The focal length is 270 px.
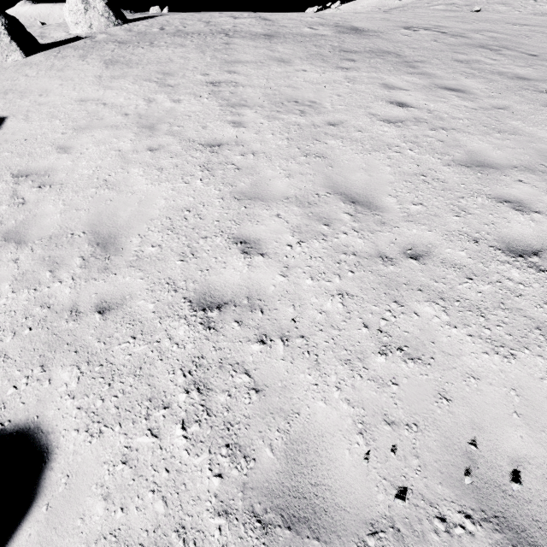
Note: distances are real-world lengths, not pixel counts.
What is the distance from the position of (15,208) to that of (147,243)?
315cm

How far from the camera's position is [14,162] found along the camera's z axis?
20.7 feet

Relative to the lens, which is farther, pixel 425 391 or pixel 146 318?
pixel 146 318

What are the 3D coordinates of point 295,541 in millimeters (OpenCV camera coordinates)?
(165, 2023, 2064)

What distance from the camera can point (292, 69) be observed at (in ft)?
29.9

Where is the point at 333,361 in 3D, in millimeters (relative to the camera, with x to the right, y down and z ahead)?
(635, 923, 2883)

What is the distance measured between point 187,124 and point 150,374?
628cm

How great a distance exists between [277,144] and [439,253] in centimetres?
397

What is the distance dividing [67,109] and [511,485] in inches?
472

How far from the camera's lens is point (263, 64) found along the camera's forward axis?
9664 mm

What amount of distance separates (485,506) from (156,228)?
494 cm

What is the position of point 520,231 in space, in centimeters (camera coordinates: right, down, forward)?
(349, -60, 385)

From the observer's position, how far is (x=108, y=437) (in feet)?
8.59

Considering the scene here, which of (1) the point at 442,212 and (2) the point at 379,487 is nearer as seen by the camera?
(2) the point at 379,487

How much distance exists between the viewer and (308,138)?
236 inches

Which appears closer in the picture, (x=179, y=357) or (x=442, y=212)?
(x=179, y=357)

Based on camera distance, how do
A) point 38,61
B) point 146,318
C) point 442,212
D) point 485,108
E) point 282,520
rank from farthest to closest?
1. point 38,61
2. point 485,108
3. point 442,212
4. point 146,318
5. point 282,520

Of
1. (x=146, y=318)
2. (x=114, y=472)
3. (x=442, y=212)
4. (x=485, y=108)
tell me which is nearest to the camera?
(x=114, y=472)

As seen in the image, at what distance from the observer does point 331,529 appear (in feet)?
6.86

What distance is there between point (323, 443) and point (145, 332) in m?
2.29

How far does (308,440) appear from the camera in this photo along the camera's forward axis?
2459 mm

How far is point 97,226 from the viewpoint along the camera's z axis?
464 cm

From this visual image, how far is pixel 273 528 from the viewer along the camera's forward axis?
2.12m
